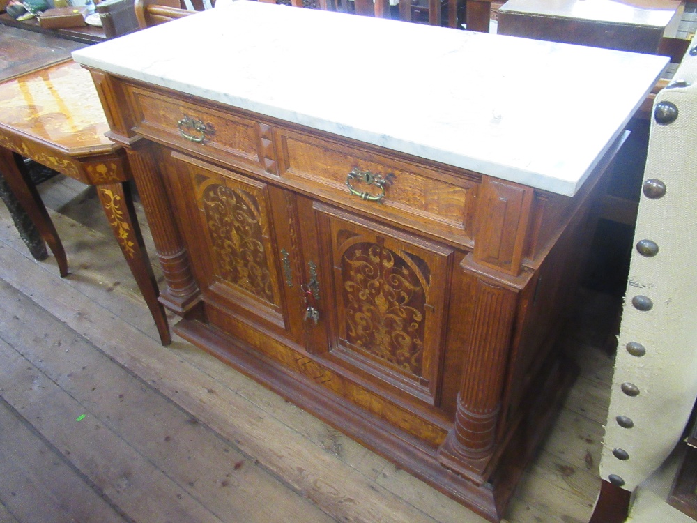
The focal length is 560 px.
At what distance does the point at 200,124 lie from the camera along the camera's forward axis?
3.70 feet

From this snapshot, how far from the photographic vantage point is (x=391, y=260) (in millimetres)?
1035

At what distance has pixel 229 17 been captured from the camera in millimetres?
1360

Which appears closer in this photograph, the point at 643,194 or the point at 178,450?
the point at 643,194

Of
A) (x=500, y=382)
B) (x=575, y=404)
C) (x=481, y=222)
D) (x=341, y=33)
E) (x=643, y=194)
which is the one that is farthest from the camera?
(x=575, y=404)

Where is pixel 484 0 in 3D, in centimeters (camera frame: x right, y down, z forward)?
(35, -68, 145)

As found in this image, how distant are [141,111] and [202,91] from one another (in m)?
0.28

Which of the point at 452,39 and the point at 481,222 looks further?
the point at 452,39

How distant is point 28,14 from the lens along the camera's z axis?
2.60 metres

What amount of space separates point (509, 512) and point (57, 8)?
2.76 meters

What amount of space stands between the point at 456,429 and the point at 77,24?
2.33m

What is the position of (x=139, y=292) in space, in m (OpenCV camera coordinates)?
(-0.71, 0.11, 1.90)

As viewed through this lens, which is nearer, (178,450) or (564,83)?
(564,83)

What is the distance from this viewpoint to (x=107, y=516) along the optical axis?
1.29 metres

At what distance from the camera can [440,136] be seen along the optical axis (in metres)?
0.81

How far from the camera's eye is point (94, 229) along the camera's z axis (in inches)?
87.4

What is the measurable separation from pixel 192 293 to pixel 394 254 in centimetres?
76

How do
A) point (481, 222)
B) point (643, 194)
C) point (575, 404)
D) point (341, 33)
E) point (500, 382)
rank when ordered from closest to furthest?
point (643, 194), point (481, 222), point (500, 382), point (341, 33), point (575, 404)

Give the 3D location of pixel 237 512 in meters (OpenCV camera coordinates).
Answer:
(-0.26, 0.58, 1.28)

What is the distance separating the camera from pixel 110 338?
1.74 metres

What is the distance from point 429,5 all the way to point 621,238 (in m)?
0.88

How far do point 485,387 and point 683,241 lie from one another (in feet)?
1.49

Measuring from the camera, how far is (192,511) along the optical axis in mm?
1294
